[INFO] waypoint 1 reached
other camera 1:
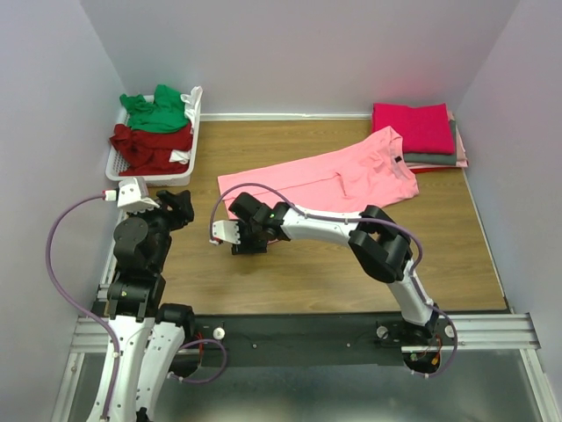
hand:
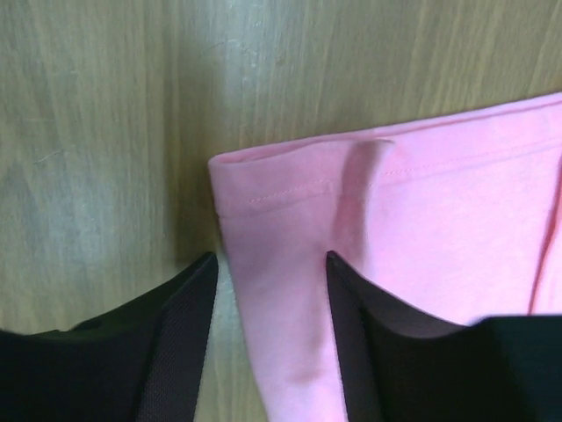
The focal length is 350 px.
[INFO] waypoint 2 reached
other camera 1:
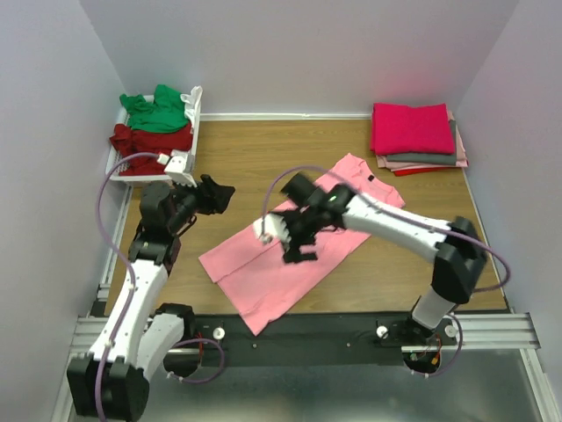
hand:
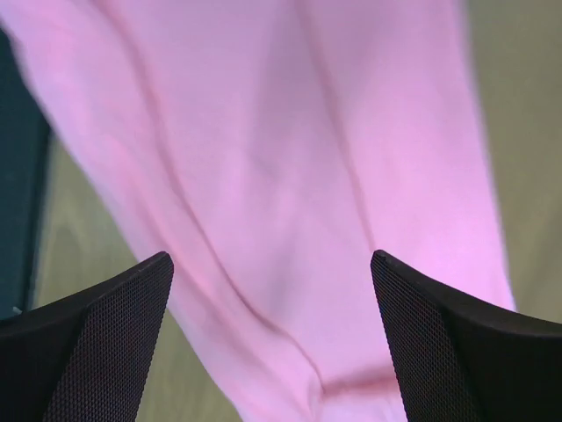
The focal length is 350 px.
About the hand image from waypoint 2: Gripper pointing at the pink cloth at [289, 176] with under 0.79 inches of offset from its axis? No
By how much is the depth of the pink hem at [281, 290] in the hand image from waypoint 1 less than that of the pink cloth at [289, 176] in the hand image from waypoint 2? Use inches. 3.2 inches
